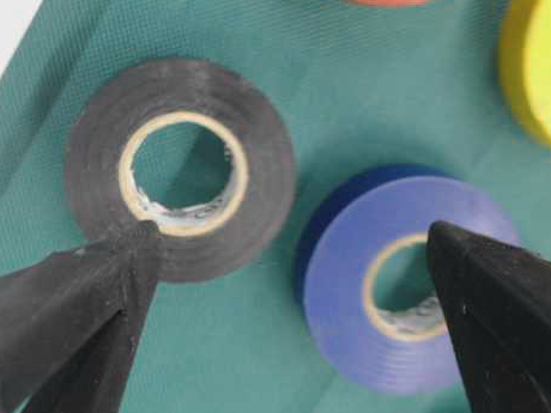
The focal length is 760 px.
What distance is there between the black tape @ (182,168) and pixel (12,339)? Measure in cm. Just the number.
14.5

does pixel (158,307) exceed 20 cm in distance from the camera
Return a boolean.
True

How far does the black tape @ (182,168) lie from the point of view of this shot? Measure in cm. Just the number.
24.1

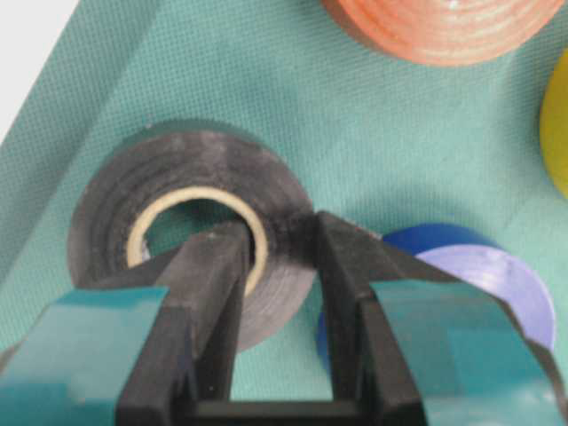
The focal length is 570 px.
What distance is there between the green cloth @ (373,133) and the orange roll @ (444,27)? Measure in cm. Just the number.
3.8

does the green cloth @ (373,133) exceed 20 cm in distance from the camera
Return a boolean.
False

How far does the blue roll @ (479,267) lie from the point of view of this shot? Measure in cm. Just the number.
11.4

